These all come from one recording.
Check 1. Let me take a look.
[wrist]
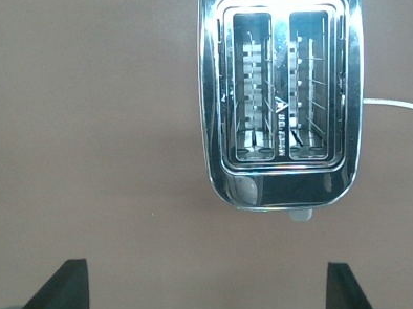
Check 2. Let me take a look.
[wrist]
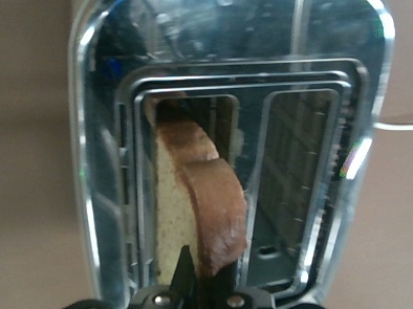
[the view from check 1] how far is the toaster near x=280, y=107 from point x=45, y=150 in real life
375mm
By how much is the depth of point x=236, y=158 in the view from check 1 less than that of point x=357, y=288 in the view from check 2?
218mm
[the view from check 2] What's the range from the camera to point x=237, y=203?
148mm
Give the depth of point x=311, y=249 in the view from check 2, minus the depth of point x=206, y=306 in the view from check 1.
-381mm
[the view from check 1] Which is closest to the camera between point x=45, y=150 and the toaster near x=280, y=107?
The toaster near x=280, y=107
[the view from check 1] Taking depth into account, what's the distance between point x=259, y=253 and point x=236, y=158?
264mm
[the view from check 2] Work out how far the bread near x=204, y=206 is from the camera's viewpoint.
143mm
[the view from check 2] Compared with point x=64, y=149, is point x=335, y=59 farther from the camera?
No
